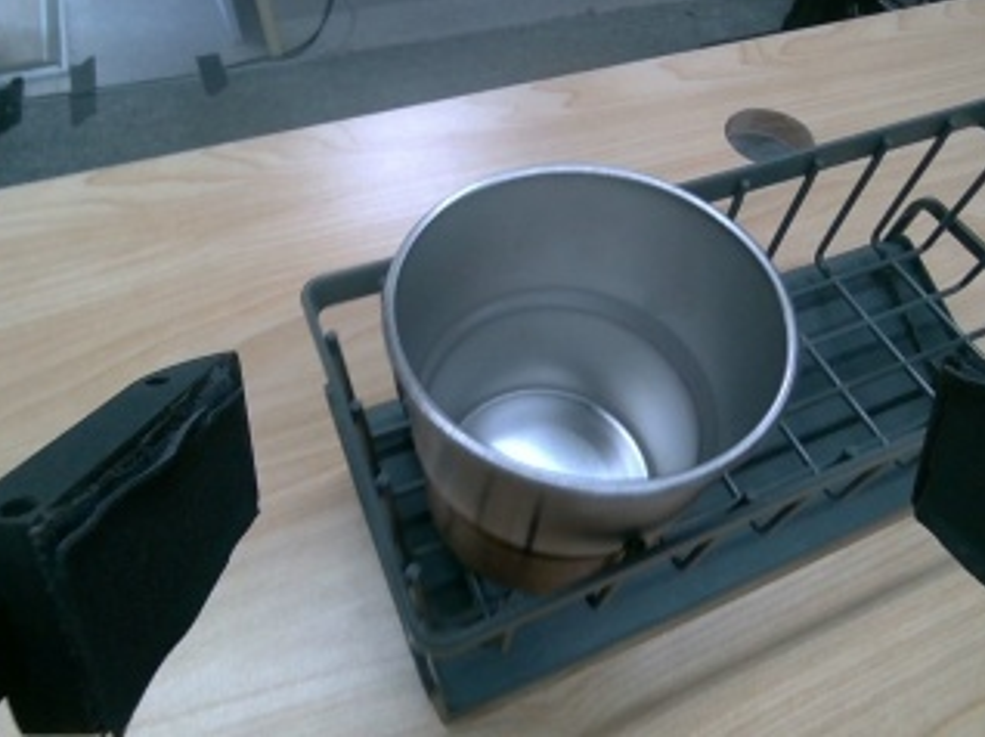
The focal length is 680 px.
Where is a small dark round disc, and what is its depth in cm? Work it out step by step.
Location: (769, 134)
Endpoints: (726, 136), (813, 136)
Apparent size = 813 - 726 = 87 px
Physical size ~ 4.8 cm
Depth = focal length * physical size / apparent size = 680 * 4.8 / 87 = 37.5 cm
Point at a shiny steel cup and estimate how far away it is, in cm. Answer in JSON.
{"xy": [586, 348], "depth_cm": 18.1}
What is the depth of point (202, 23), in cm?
151.5
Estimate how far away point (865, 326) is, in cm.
24.8
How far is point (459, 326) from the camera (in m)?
0.168
